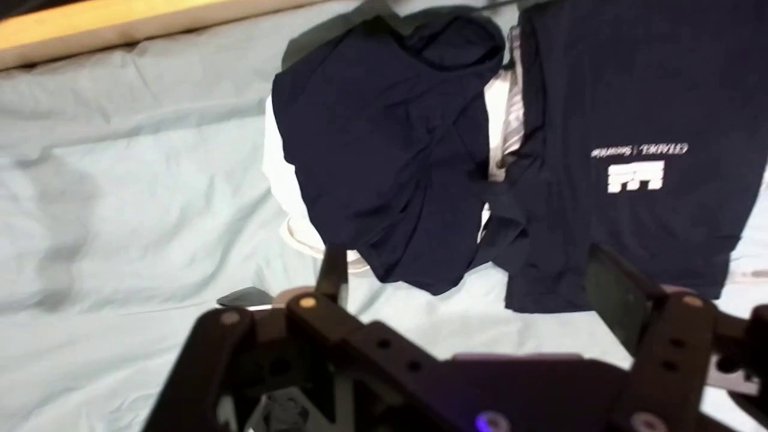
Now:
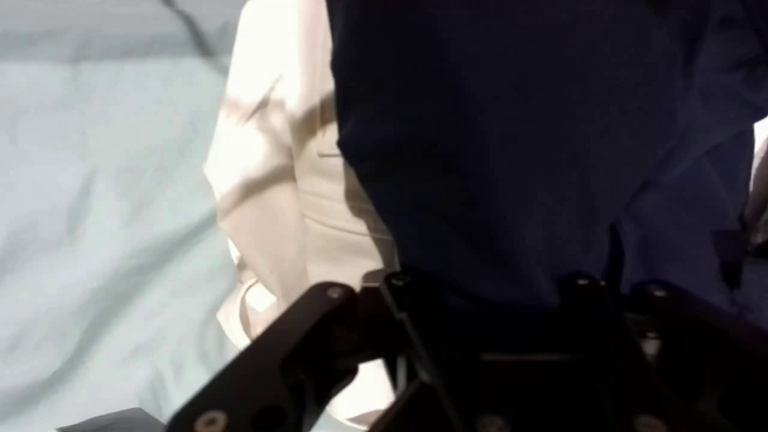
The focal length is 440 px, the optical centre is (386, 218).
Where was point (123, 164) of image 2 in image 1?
[225, 166]
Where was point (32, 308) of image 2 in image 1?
[196, 241]
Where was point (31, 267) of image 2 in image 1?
[192, 222]
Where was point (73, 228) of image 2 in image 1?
[208, 200]
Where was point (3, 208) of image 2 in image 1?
[175, 195]
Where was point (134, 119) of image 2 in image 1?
[227, 144]
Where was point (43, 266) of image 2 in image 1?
[197, 220]
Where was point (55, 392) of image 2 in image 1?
[214, 281]
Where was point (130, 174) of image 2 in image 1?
[229, 171]
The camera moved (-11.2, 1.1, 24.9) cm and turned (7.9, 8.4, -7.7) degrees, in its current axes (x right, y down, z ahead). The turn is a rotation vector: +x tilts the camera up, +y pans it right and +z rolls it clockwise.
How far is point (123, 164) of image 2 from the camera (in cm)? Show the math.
In image 1: (225, 166)
Lens distortion: small
Corrected for the turn = (225, 166) rotated by (-7.9, -8.4, 7.7) degrees = (154, 199)
Parallax in y = 199 - 164 = 35 px
Pixels from centre = 199 - 218 = -19 px
Depth = (focal length * move down - pixels from centre * move ahead) / parallax = (440 * 1.1 - (-19) * 24.9) / 35 = (484 - (-473.1)) / 35 = 957.1 / 35 = 27.3 cm
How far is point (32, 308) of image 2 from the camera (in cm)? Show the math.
In image 1: (196, 241)
Lens distortion: small
Corrected for the turn = (196, 241) rotated by (-7.9, -8.4, 7.7) degrees = (105, 274)
Parallax in x = 105 - 32 = 73 px
Pixels from centre = 105 - 386 = -281 px
Depth = (focal length * move right - pixels from centre * move ahead) / parallax = (440 * (-11.2) - (-281) * 24.9) / 73 = (-4928 - (-6996.9)) / 73 = 2068.9 / 73 = 28.3 cm
